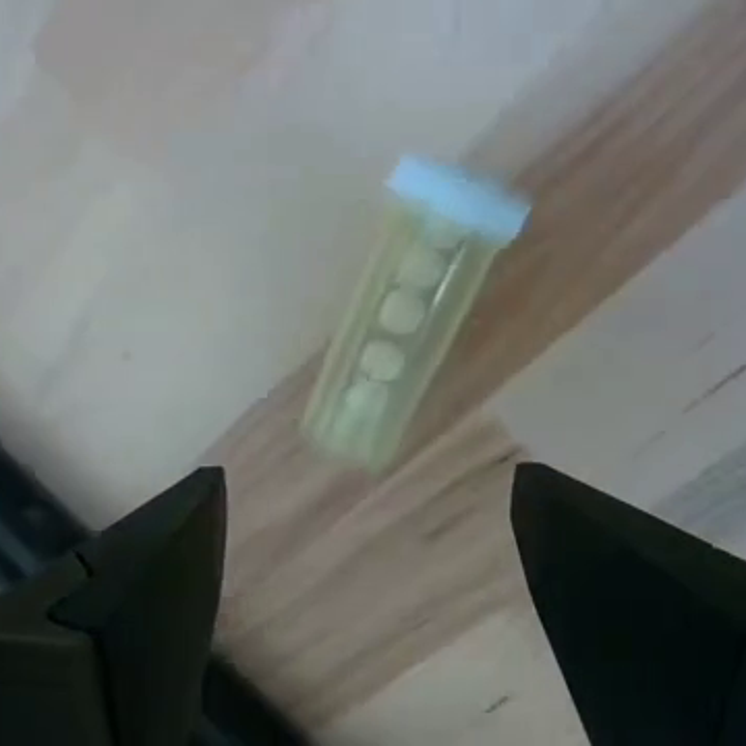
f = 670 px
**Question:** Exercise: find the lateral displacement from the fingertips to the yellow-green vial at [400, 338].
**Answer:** 1.1 cm to the right

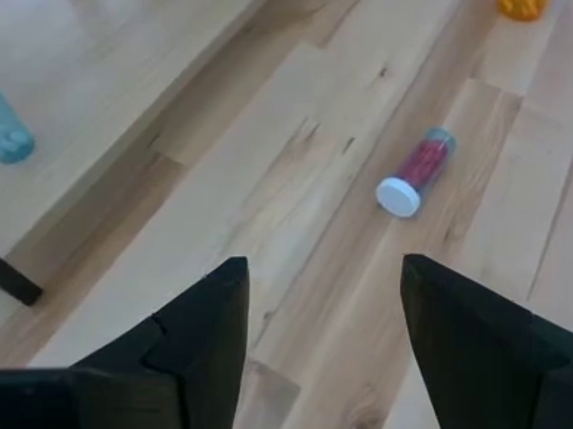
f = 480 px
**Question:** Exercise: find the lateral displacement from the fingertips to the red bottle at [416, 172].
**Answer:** 7.3 cm to the right

